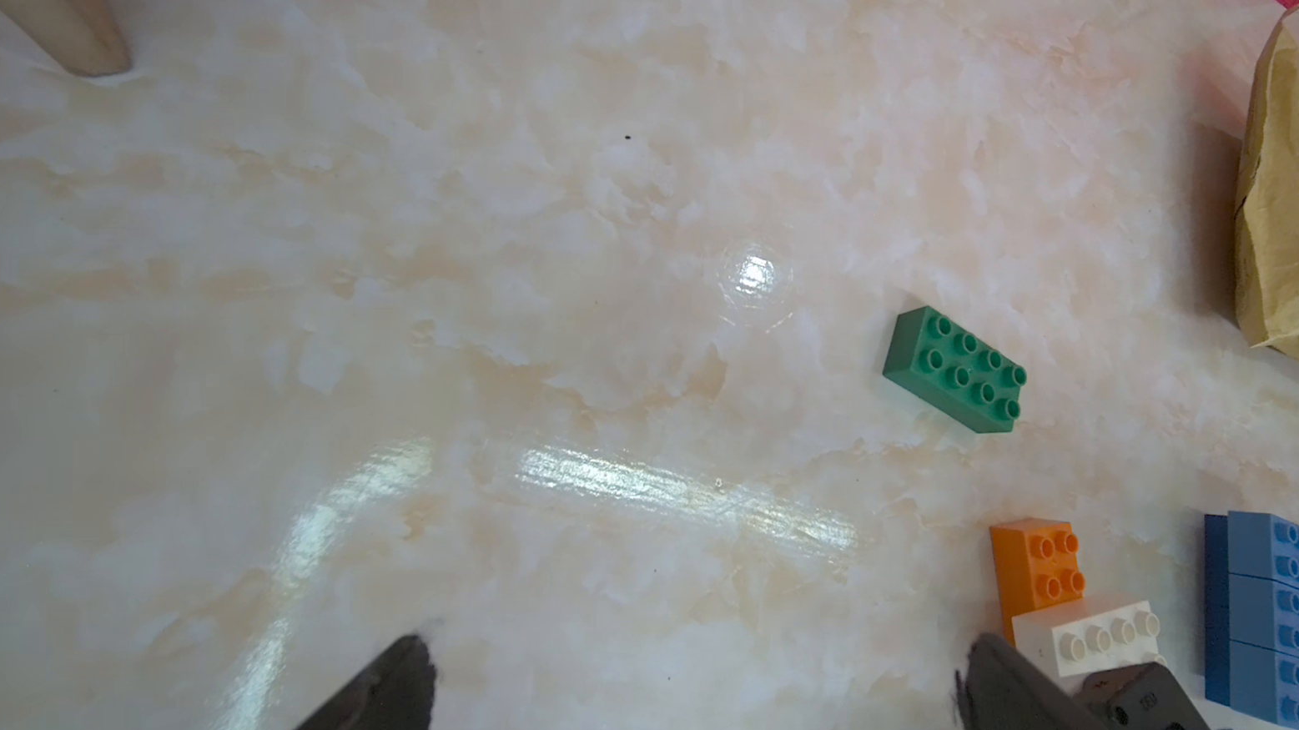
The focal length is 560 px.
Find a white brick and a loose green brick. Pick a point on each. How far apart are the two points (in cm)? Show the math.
White brick: pixel (1093, 631), depth ~ 23.8 cm
Loose green brick: pixel (952, 368), depth ~ 25.5 cm
Offset in the image plane ~ 11.7 cm
Depth offset = 25.5 - 23.8 = 1.7 cm
Total distance = sqrt(offset in the image plane**2 + depth offset**2) = sqrt(11.7**2 + 1.7**2) = 11.8 cm
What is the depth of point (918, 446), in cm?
26.5
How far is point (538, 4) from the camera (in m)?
0.23
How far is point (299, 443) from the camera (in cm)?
17.5
